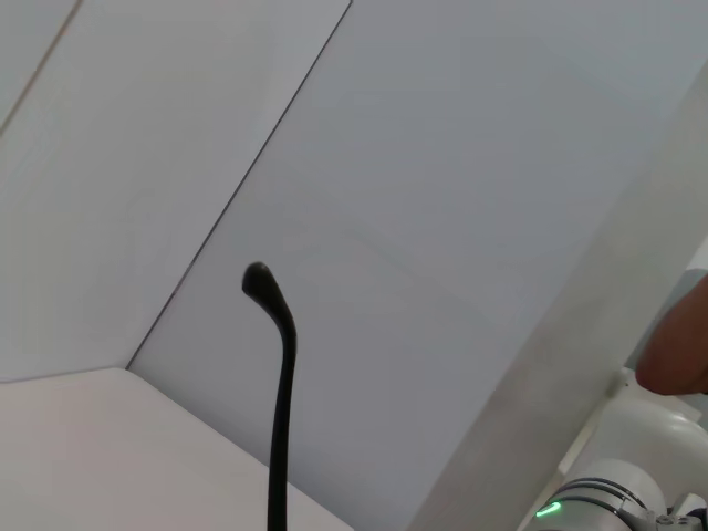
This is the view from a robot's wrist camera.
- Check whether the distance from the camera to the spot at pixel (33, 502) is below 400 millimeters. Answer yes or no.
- No
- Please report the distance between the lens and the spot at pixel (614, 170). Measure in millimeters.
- Somewhere near 705 millimeters.
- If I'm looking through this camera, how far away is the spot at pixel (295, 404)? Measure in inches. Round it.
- Close to 30 inches.
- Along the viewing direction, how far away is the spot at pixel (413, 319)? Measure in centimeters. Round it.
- I'd estimate 74 centimeters.
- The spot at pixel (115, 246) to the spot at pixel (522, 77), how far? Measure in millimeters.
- Roughly 446 millimeters in a straight line.
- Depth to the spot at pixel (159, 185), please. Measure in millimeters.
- About 633 millimeters from the camera.
